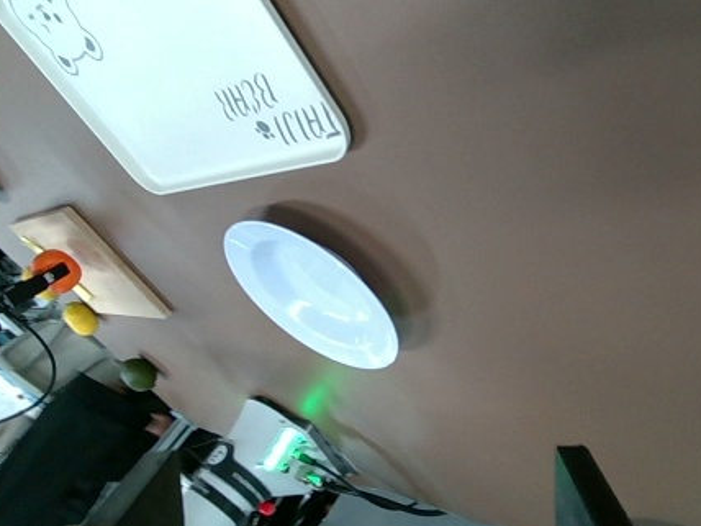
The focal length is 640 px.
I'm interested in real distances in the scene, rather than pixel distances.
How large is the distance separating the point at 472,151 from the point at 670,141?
13.7 cm

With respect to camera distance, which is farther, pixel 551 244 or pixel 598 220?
pixel 551 244

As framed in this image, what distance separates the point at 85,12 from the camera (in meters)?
0.59

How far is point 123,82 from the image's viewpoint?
639 millimetres

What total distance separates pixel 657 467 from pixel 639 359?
0.550ft

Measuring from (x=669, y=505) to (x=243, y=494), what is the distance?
0.70m

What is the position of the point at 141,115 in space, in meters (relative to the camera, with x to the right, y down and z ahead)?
(-0.213, -0.152, 0.664)

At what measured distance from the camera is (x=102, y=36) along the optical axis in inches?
23.62

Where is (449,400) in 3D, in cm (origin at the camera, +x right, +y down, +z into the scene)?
(11.7, 16.1, 74.8)

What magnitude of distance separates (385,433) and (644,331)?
1.798 ft

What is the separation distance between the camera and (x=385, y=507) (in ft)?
3.71

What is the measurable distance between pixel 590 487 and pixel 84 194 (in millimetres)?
935

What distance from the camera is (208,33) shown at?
19.85 inches

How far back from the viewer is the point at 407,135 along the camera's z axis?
18.24 inches

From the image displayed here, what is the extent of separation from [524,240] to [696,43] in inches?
8.00

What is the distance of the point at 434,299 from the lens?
0.60m

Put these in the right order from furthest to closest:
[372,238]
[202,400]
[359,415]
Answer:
[202,400] > [359,415] > [372,238]

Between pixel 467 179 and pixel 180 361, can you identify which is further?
pixel 180 361

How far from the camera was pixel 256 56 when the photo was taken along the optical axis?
0.49 metres

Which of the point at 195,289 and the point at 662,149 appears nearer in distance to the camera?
the point at 662,149

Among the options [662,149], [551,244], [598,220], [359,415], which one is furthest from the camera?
[359,415]

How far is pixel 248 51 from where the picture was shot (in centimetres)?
49.4

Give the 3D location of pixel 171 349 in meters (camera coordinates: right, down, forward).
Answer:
(-0.351, 0.170, 1.303)
